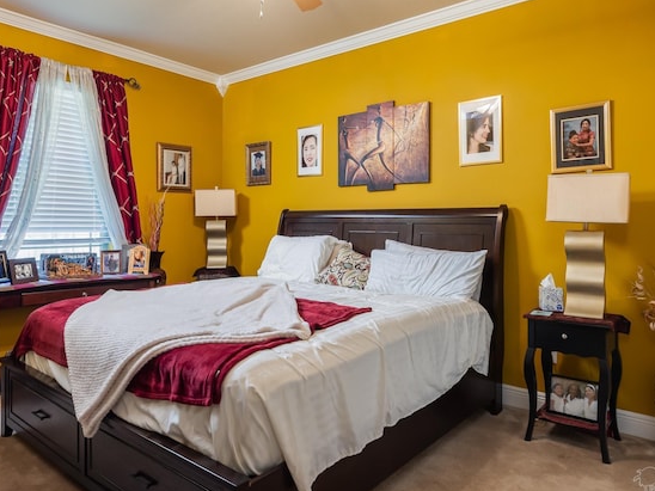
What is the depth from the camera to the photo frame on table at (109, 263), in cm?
405.1
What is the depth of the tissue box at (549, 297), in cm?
277.7
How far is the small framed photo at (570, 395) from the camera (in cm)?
268.4
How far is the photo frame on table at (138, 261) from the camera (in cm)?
409.8
